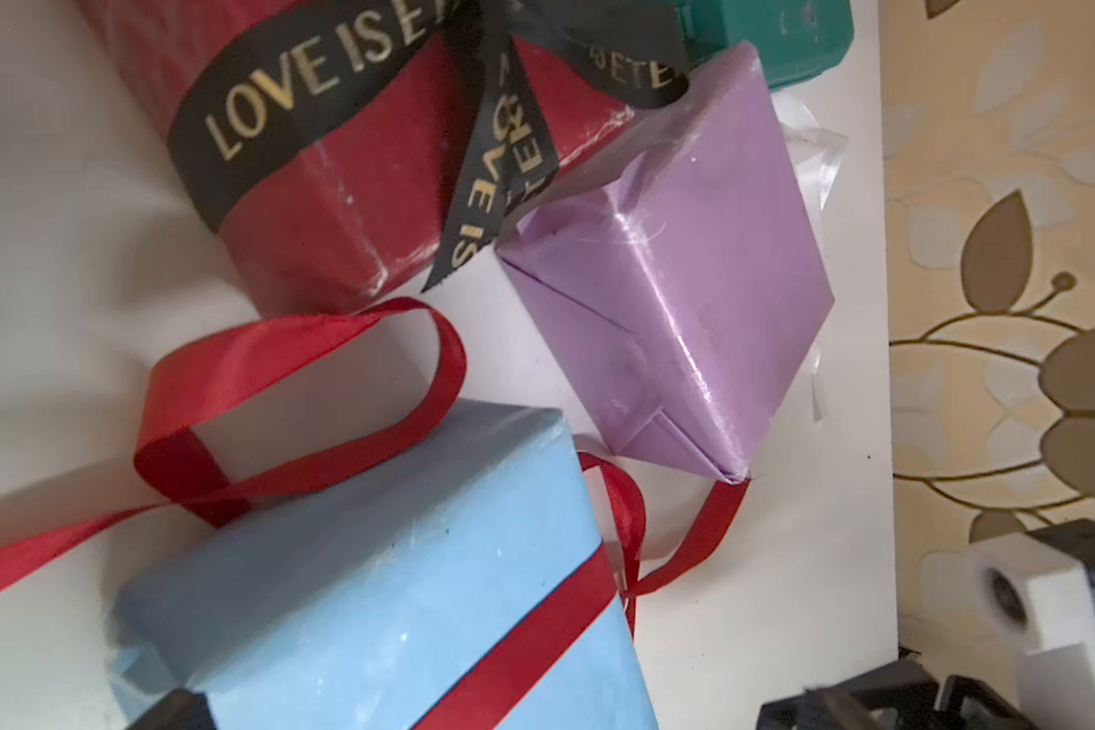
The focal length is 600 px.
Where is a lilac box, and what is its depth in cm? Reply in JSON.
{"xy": [666, 268], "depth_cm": 22.7}
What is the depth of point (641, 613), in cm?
34.0
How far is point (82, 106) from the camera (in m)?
0.174
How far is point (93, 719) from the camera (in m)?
0.175
